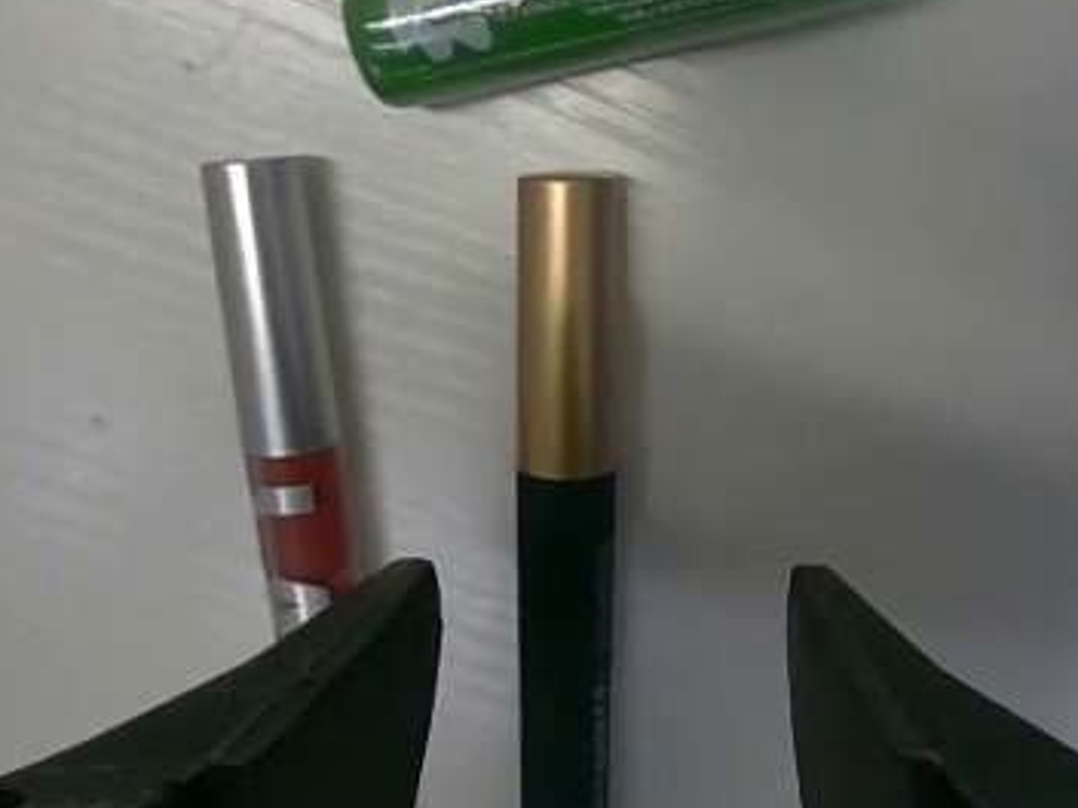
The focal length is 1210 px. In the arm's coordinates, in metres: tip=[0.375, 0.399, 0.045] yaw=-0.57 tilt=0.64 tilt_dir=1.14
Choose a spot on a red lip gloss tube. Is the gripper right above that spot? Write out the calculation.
Red lip gloss tube: at (264, 203)
Spot straight below the gripper: (627, 543)
Error right in the picture ≈ -0.046 m
Error up in the picture ≈ 0.046 m
Picture right, in the arm's axes = (cos(yaw), sin(yaw)) = (cos(-0.57), sin(-0.57)) = (0.842, -0.540)
Picture up, in the arm's axes = (-sin(yaw), cos(yaw)) = (0.540, 0.842)
Move = error right × picture right + error up × picture up = -0.046 × (0.842, -0.540) + 0.046 × (0.540, 0.842) = (-0.014, 0.064) m
Goal = tip + move = (0.375, 0.399) + (-0.014, 0.064) = (0.361, 0.463) m
Length of the move = √((-0.014)² + 0.064²) = 0.066 m
Lined up (within 0.02 m)? 0.066 ≥ 0.02, so no
